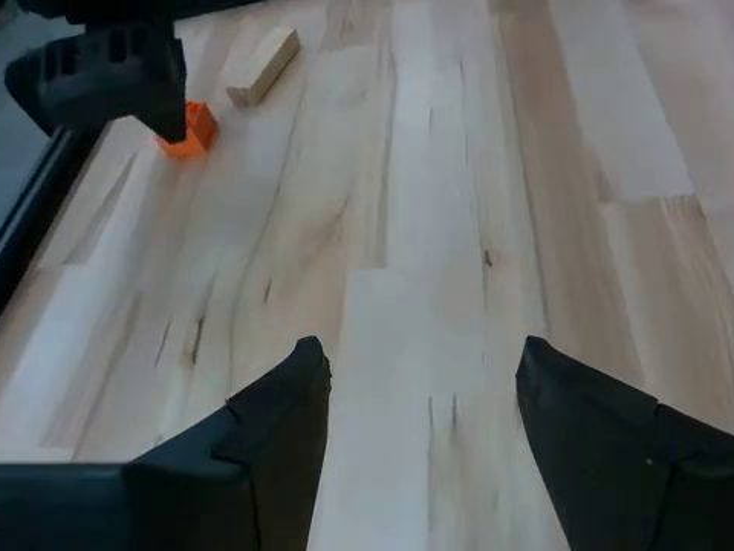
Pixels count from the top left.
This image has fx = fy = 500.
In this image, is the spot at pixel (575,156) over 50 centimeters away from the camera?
No.

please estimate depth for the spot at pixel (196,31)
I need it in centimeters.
47.0 centimeters.

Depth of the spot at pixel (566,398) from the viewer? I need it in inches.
3.2 inches.

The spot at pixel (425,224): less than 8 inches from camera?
No.

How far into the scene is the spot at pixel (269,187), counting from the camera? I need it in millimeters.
319 millimeters.

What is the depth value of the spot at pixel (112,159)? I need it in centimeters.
38.2 centimeters.

